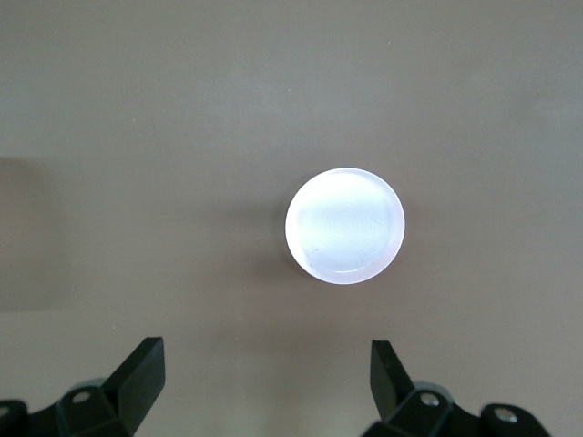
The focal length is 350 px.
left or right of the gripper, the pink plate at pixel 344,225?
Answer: right
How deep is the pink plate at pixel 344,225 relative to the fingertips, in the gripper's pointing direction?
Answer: 15.7 inches
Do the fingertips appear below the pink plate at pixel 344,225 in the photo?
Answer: yes
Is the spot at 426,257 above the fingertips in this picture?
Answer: yes
